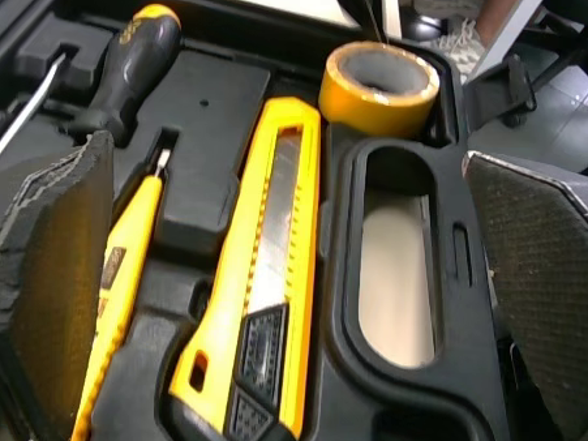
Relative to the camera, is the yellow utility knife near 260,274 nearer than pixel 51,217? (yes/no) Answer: no
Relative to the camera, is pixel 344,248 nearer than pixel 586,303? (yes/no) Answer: no
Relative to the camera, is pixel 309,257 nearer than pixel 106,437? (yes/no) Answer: no
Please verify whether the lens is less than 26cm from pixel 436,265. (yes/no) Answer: yes
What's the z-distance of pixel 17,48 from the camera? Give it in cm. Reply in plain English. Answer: That's 19.3cm.
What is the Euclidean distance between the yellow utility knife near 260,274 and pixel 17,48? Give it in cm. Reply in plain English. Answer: Roughly 13.5cm in a straight line.
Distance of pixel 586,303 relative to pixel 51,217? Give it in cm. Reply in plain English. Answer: My estimate is 7.2cm.
